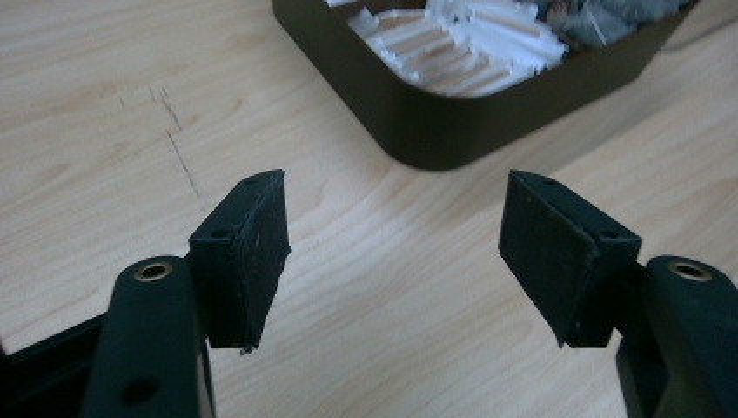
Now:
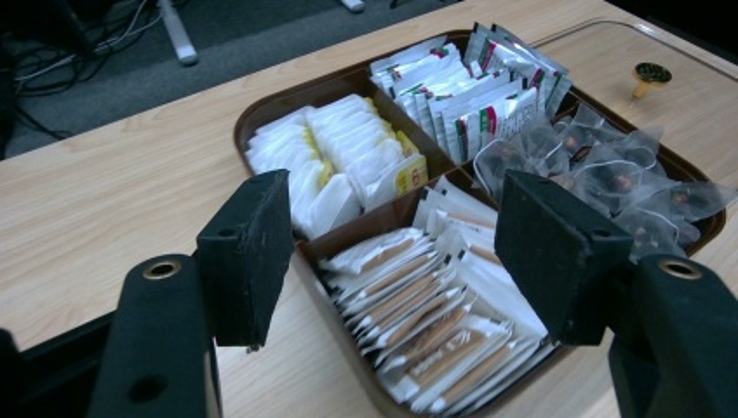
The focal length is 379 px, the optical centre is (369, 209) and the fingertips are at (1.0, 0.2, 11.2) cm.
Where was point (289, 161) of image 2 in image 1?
out of view
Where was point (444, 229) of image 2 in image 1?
[452, 6]
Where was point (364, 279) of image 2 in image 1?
[382, 33]
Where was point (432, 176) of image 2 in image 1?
out of view
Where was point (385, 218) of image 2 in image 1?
[398, 5]
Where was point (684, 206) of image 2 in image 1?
out of view
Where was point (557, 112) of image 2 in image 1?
out of view
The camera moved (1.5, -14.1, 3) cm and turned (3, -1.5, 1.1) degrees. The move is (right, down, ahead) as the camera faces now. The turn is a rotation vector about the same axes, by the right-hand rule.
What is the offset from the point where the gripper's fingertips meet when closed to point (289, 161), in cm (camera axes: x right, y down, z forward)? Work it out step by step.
In image 1: out of view, so can't triangulate
Depth: about 28.0 cm
Right of the camera = (x - centre x) * depth / focal length = (289 - 369) * 28.0 / 379 = -5.9 cm
Down from the camera = (y - centre y) * depth / focal length = (161 - 209) * 28.0 / 379 = -3.5 cm
From the fingertips = (right, down, depth) - fingertips = (-5.9, -3.5, 28.0) - (1.0, 0.2, 11.2) = (-6.9, -3.7, 16.8) cm
Between the fingers? no
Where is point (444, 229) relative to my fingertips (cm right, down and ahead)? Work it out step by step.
In image 1: (452, 6)
Lens distortion: small
With the camera's turn undone = (452, 6) rotated by (-3, 1.5, -1.1) degrees = (456, 28)
Shift in y = 28 - 229 = -201 px
Pixels from centre = 28 - 209 = -181 px
Depth = (focal length * move down - pixels from centre * move ahead) / shift = (379 * (-14.1) - (-181) * 3) / (-201) = (-5343.9 - (-543)) / (-201) = -4800.9 / (-201) = 23.9 cm
Right of the camera = (x - centre x) * depth / focal length = (444 - 369) * 23.9 / 379 = 4.7 cm
Down from the camera = (y - centre y) * depth / focal length = (229 - 209) * 23.9 / 379 = 1.3 cm
From the fingertips = (right, down, depth) - fingertips = (4.7, 1.3, 23.9) - (1.0, 0.2, 11.2) = (3.7, 1.1, 12.7) cm
Between the fingers? no
